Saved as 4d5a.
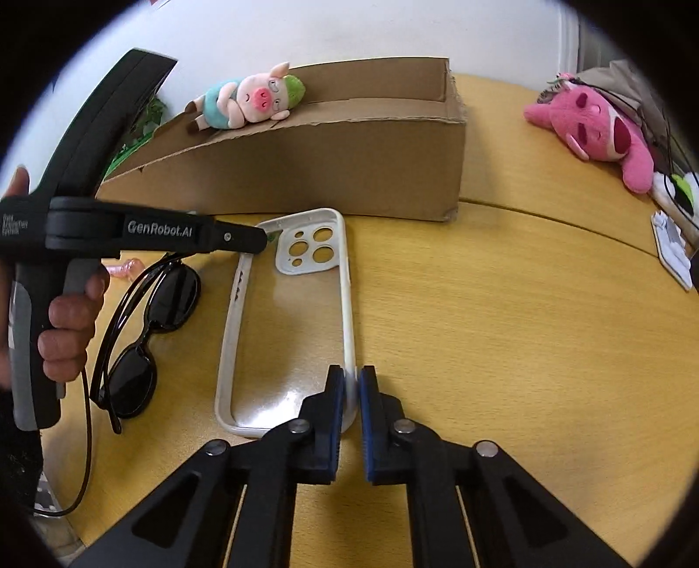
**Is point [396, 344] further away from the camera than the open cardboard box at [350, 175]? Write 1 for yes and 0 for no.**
0

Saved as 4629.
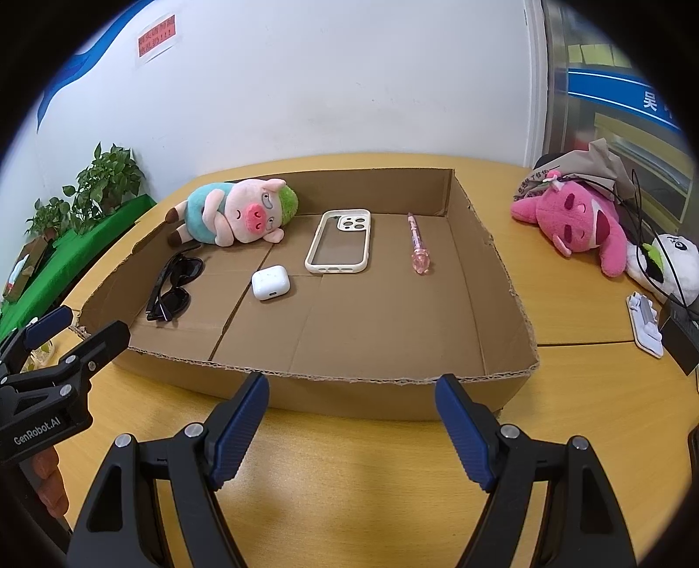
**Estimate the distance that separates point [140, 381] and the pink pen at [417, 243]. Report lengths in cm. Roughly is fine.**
38 cm

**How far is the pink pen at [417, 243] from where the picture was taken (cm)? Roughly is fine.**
33 cm

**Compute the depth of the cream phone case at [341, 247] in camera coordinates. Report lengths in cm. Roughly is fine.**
35 cm

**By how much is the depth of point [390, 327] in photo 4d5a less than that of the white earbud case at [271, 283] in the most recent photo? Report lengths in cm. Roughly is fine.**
14 cm

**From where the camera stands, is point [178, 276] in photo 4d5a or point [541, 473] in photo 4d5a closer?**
Point [541, 473] in photo 4d5a

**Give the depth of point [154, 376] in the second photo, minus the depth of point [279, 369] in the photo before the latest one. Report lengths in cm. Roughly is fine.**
6 cm

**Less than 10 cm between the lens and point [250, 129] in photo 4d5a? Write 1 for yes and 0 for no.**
0

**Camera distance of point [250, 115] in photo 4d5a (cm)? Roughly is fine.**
32 cm

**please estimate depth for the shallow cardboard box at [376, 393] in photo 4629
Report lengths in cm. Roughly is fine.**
14 cm

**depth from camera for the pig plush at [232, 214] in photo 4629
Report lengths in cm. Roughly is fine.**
34 cm

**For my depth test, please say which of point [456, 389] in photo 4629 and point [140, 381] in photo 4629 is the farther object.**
Point [140, 381] in photo 4629

